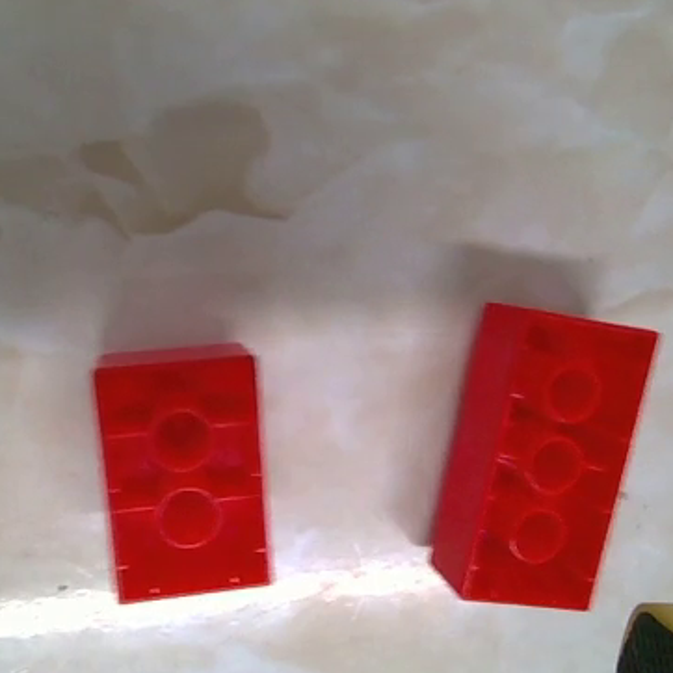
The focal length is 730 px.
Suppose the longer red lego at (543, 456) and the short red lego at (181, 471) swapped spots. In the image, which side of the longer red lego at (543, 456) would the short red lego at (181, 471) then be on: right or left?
right
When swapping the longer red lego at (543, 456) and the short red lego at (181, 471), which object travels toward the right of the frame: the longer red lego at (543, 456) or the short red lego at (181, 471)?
the short red lego
